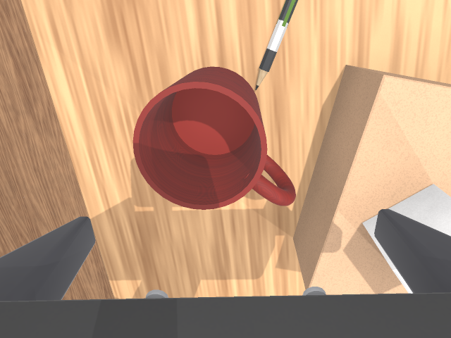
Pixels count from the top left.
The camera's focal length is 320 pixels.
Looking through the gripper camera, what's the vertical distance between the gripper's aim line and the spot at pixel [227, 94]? The up/down move of the end effector in its own frame that lines it up with the spot at pixel [227, 94] is 39 mm up.
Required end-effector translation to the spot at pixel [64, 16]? In the end effector's own frame, reaching the spot at pixel [64, 16] takes a move of 115 mm to the left, 74 mm up and 143 mm forward.
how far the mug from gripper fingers Measured from the fingertips, the mug is 133 mm away.
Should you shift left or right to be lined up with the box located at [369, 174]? With respect to the fingers, the box located at [369, 174] is located on the right.
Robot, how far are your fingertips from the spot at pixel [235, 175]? Straight-line range from the fingertips to the spot at pixel [235, 175]: 80 mm.
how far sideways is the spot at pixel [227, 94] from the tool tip The off-center distance of the spot at pixel [227, 94] from the gripper centerline is 2 mm to the left.
